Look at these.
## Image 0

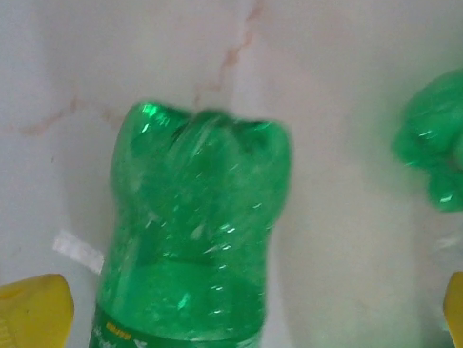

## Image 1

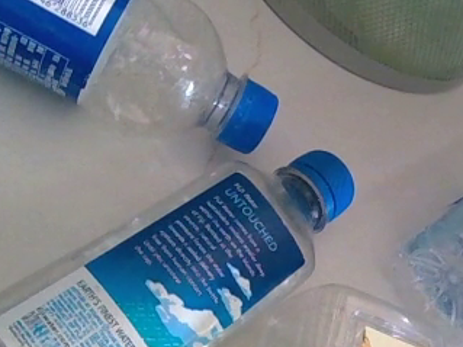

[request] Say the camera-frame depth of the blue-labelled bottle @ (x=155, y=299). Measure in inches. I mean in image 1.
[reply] 6.7 inches.
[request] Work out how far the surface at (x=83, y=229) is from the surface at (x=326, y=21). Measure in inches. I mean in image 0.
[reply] Estimated: 5.6 inches.
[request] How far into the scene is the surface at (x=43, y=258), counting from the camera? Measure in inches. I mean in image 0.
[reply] The surface at (x=43, y=258) sits about 6.5 inches away.
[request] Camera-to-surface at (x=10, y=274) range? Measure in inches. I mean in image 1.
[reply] Roughly 8.4 inches from the viewpoint.
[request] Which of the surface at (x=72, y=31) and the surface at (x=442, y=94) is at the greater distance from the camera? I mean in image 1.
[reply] The more distant is the surface at (x=442, y=94).
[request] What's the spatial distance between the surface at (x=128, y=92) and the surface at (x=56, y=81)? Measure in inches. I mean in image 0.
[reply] I get 1.2 inches.
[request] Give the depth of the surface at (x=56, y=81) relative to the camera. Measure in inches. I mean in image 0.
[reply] Looks like 6.3 inches.
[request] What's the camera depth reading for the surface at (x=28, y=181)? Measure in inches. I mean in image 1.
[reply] The camera is 9.1 inches from the surface at (x=28, y=181).
